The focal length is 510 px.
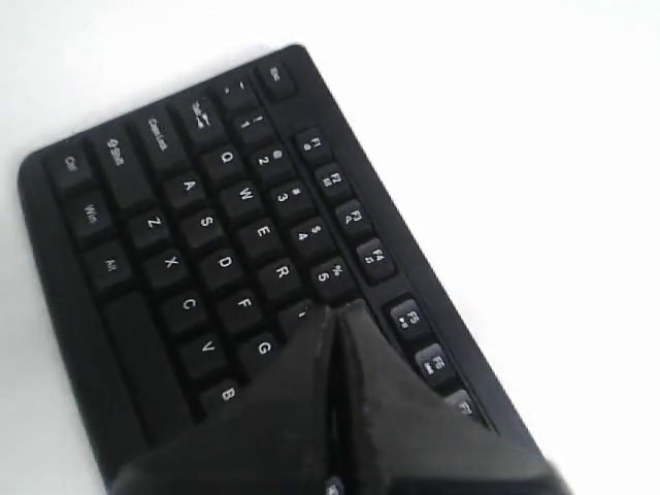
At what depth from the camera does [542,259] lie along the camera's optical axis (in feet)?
0.746

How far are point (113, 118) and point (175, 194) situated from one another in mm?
56

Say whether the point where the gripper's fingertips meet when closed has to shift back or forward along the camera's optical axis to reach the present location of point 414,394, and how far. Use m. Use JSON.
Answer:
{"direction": "back", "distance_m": 0.043}

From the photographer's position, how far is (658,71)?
0.266 m

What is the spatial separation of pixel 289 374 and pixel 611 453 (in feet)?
0.604

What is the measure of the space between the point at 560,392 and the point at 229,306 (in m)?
0.140

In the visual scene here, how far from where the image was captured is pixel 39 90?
237 mm

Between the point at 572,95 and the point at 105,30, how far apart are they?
0.231 m

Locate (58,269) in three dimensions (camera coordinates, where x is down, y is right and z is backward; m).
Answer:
(0.017, -0.108, -0.205)

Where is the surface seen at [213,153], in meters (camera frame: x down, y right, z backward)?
(-0.031, -0.049, -0.215)

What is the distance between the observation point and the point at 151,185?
212mm

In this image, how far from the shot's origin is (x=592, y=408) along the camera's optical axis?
0.211 m

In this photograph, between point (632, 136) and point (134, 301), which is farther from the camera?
point (632, 136)

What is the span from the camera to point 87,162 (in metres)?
0.214

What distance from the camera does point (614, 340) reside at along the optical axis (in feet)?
0.725

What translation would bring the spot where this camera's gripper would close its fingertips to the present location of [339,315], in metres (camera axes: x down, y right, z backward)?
(-0.015, 0.001, 0.011)

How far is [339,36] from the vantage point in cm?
25.4

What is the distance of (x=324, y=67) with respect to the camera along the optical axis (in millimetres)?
247

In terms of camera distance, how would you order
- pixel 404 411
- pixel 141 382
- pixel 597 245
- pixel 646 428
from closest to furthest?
pixel 404 411 → pixel 141 382 → pixel 646 428 → pixel 597 245

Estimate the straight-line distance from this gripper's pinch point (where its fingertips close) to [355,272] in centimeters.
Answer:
8.6

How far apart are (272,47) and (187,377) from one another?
15.7 cm

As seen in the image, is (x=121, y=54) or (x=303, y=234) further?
(x=121, y=54)

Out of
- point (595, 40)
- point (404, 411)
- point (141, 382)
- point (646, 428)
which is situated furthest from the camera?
point (595, 40)

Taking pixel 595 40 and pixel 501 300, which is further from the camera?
pixel 595 40

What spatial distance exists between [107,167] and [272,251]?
78 millimetres

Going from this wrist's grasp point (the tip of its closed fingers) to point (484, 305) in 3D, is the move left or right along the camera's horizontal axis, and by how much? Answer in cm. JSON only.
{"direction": "right", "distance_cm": 6.5}

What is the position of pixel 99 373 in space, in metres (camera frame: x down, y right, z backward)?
(0.055, -0.086, -0.193)
